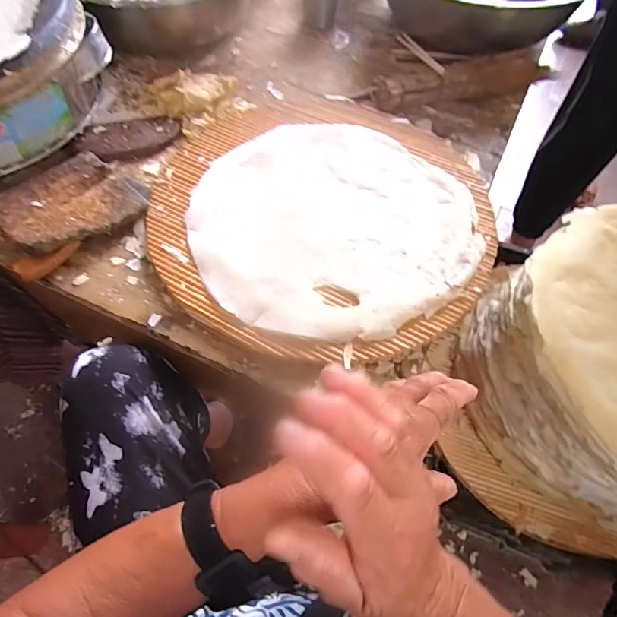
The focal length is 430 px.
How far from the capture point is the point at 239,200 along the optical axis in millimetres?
551

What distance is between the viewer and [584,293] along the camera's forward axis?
0.485m

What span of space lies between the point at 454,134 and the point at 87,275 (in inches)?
21.67

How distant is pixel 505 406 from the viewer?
53.3cm

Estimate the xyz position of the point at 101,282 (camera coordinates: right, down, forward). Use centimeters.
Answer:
(-24.3, -3.0, 49.4)

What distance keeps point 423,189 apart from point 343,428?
0.445 m

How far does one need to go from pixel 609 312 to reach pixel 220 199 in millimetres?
459

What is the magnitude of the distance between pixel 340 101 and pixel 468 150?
20.7 centimetres

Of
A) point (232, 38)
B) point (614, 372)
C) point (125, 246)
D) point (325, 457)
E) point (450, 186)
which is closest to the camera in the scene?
point (325, 457)

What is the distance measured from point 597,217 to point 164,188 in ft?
1.751

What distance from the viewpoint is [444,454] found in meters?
0.588

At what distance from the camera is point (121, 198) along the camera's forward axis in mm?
543

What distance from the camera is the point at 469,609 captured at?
0.236 meters

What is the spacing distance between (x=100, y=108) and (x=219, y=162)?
0.230m

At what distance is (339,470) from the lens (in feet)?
0.619

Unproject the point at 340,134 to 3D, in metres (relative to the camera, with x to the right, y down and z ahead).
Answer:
(0.043, -0.240, 0.622)

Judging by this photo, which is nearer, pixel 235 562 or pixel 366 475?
pixel 366 475

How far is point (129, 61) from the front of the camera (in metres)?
0.749

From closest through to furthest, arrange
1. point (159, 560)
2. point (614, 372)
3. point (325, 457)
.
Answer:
1. point (325, 457)
2. point (159, 560)
3. point (614, 372)

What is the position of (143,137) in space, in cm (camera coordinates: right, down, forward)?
(-23.9, -24.4, 62.7)

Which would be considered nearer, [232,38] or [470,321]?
[470,321]

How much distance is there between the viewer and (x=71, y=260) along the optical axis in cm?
50.6

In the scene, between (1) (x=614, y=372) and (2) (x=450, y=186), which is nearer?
(1) (x=614, y=372)
